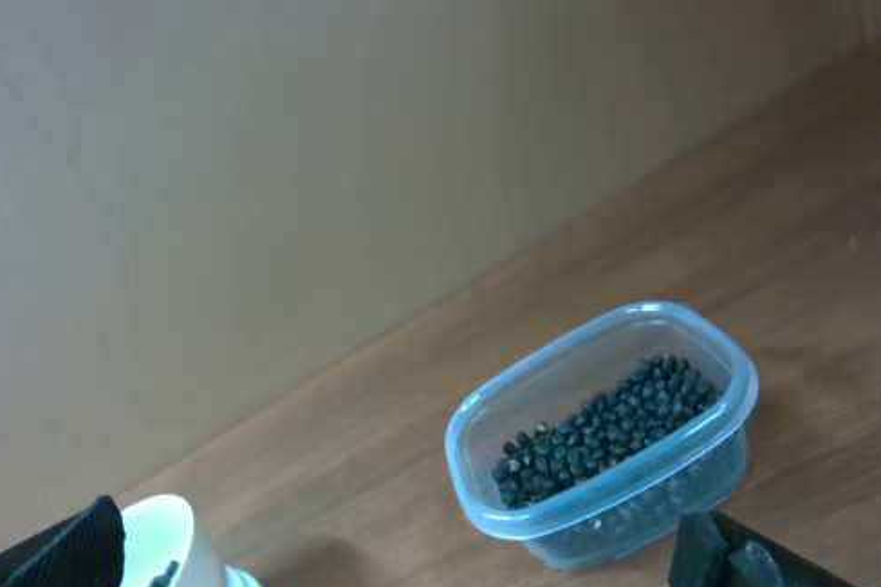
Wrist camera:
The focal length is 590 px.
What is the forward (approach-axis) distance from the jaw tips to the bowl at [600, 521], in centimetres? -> 15.0cm
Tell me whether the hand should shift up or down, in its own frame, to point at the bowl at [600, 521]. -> down
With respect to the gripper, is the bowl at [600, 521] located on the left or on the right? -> right
